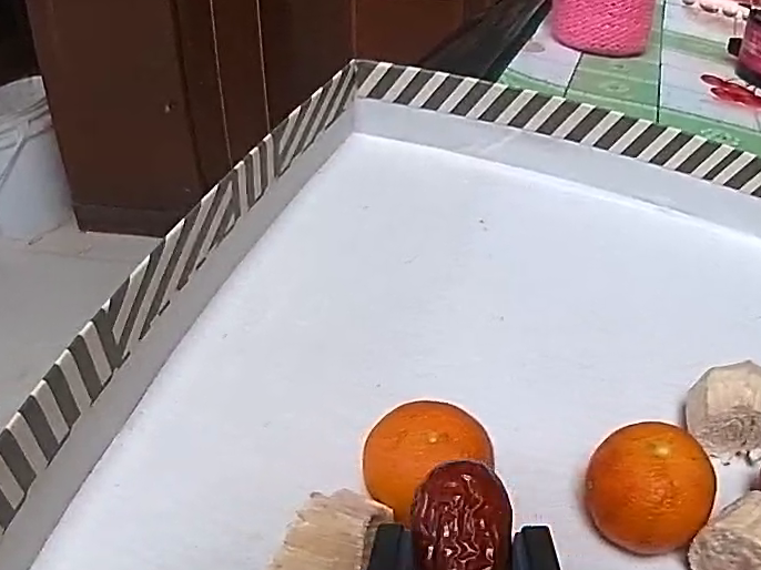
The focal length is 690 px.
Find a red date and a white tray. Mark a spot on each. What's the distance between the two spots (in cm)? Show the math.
Red date: pixel (463, 515), depth: about 12.1 cm
White tray: pixel (419, 250), depth: about 23.9 cm
Difference in the image plane: about 7.3 cm
Depth difference = 23.9 - 12.1 = 11.8 cm
Distance = sqrt(difference in the image plane^2 + depth difference^2) = sqrt(7.3^2 + 11.8^2) = 13.9 cm
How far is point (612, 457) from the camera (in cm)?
15.9
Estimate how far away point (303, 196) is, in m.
0.254
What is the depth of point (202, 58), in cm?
122.7
